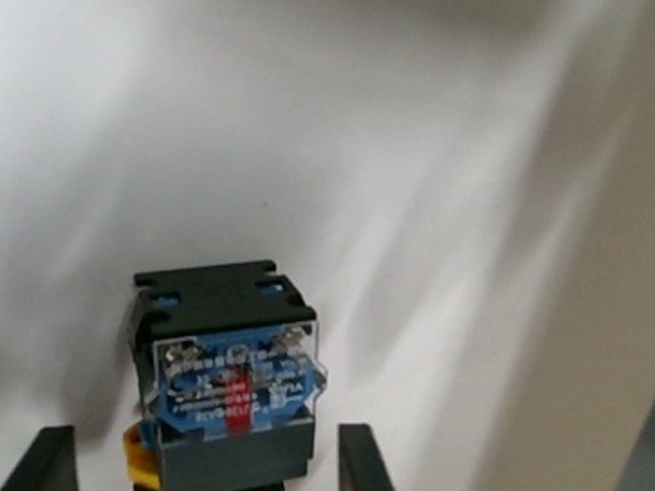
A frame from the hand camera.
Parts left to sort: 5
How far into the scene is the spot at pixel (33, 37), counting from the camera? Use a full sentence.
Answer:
The spot at pixel (33, 37) has a depth from the camera of 13.0 centimeters.
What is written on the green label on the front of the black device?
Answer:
The label is blue, not green.
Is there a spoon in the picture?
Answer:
No, there isn't.
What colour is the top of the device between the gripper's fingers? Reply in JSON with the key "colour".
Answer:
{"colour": "black"}
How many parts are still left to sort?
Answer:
5 parts
